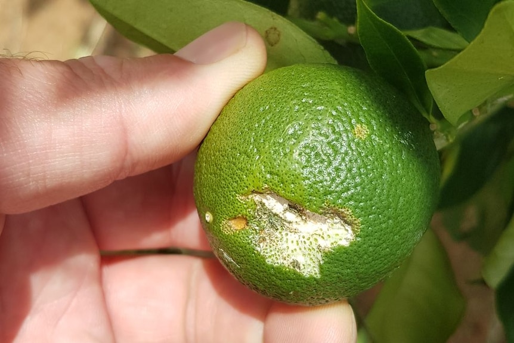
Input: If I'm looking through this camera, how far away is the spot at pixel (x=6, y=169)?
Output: 6.3 inches.
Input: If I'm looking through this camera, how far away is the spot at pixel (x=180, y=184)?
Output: 8.8 inches.
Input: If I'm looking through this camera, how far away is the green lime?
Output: 6.0 inches.
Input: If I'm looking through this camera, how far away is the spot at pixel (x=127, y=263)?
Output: 8.8 inches.
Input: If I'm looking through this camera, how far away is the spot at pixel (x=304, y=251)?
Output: 6.2 inches.
